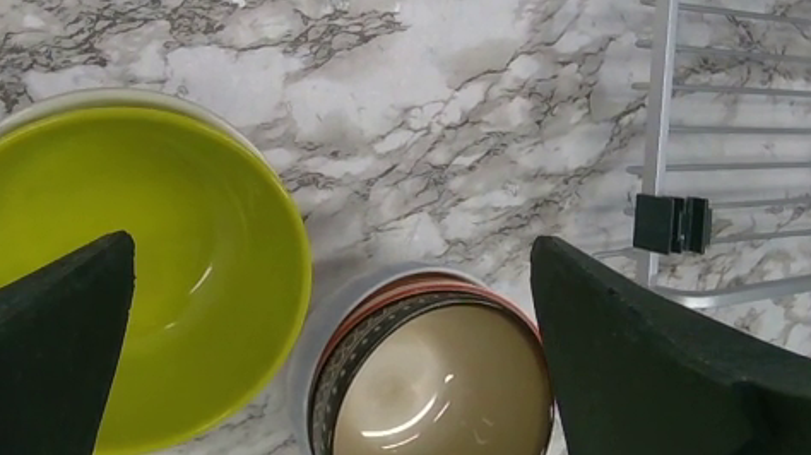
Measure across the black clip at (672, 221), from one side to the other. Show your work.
True size ≈ 2.9 cm
Opposite edges: (671, 252), (674, 198)
Size in the image = sqrt((674 - 671)^2 + (252 - 198)^2) = 54 px
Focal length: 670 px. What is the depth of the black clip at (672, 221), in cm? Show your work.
Depth = focal length * true size / size in the image = 670 * 2.9 / 54 = 36.0 cm
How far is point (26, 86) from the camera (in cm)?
28.1
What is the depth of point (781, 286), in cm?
37.0
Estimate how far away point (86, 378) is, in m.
0.123
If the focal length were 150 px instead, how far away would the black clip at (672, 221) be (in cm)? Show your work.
Depth = focal length * true size / size in the image = 150 * 2.9 / 54 = 8.1 cm
